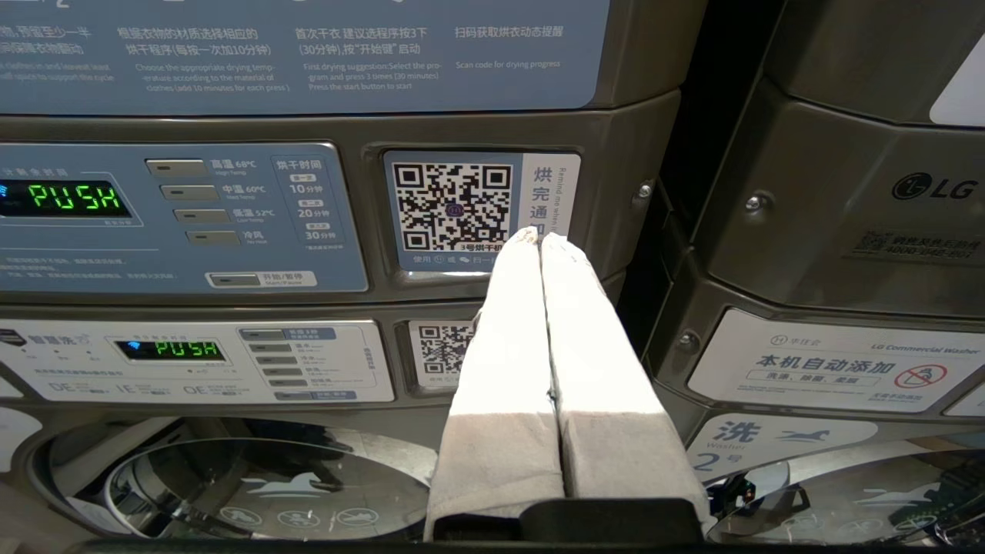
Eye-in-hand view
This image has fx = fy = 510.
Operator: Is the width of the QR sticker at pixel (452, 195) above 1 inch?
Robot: Yes
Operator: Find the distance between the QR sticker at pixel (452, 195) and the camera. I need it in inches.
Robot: 10.5 inches
